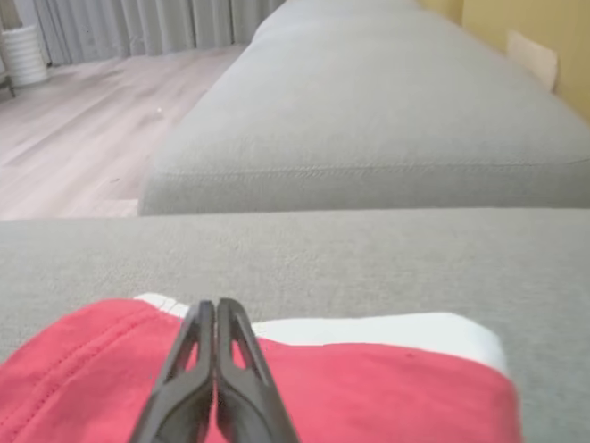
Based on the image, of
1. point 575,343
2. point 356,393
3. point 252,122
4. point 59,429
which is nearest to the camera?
point 59,429

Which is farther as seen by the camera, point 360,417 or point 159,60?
point 159,60

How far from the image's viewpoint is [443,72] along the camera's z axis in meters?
0.723

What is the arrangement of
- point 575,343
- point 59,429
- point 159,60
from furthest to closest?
point 159,60, point 575,343, point 59,429

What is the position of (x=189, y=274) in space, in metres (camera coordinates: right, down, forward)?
(-0.065, 0.032, 0.264)

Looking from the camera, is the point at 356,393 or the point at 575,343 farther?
the point at 575,343

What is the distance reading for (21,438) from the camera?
0.345 ft

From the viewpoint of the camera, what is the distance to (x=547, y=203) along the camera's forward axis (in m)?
0.510

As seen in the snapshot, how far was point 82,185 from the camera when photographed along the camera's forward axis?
53.84 inches

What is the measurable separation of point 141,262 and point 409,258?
0.169 m

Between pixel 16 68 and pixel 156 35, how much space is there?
3.688 ft

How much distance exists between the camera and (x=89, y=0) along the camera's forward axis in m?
3.411

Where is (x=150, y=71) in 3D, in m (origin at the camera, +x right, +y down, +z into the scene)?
(-0.967, -1.003, 2.958)

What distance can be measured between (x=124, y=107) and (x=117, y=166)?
0.815 meters

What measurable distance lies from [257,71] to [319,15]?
781 mm

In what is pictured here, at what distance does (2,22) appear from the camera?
2831 millimetres

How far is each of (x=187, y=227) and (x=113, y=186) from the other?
1.128 meters

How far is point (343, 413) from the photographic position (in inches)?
5.06

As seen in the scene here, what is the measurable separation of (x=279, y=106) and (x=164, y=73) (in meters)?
2.493

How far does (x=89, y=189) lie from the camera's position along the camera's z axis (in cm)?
132.6

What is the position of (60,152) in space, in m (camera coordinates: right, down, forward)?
(-0.926, -0.284, 1.656)

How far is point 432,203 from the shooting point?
0.511 meters

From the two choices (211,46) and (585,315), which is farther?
(211,46)
